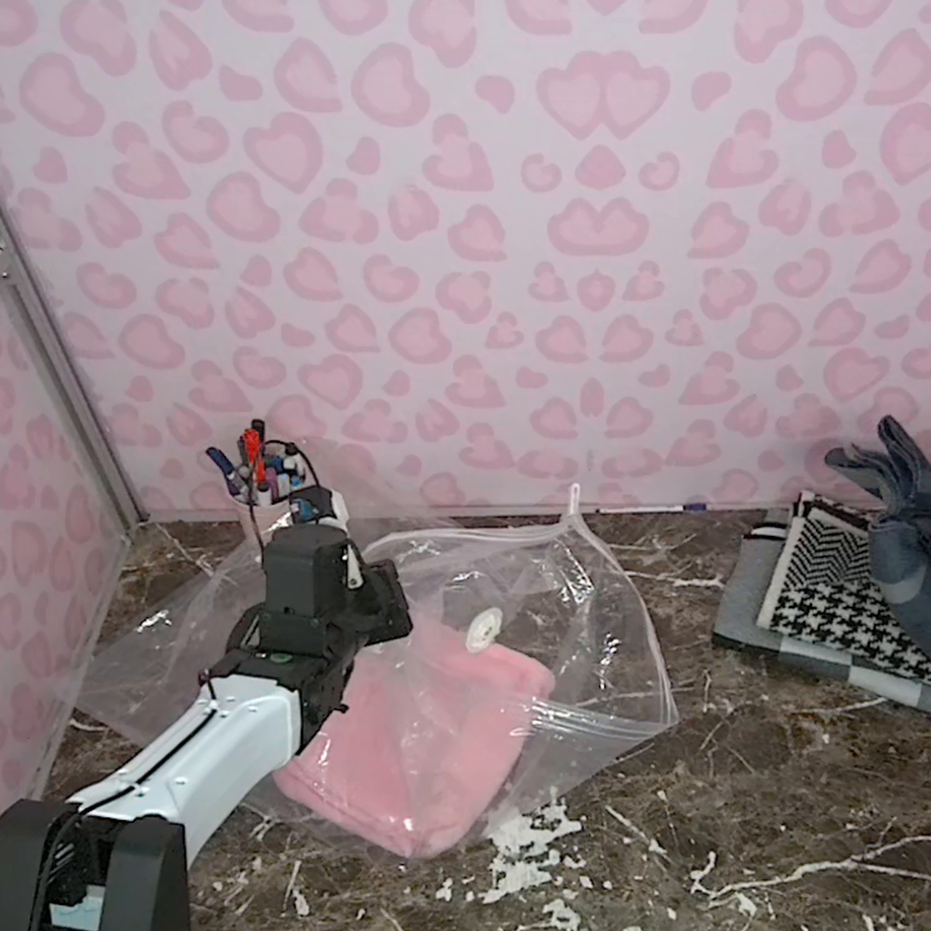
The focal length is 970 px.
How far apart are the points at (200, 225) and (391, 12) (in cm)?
28.7
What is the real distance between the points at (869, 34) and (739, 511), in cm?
54.7
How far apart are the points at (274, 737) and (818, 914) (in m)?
0.55
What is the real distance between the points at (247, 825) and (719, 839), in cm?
46.9
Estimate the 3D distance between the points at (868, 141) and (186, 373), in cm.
76.7
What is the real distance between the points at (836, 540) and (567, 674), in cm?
35.2
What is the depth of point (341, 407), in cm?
115.2
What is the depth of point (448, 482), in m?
1.25
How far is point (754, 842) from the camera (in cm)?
94.7
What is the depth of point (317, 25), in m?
0.85
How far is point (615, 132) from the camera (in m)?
0.93
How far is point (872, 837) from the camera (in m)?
0.95
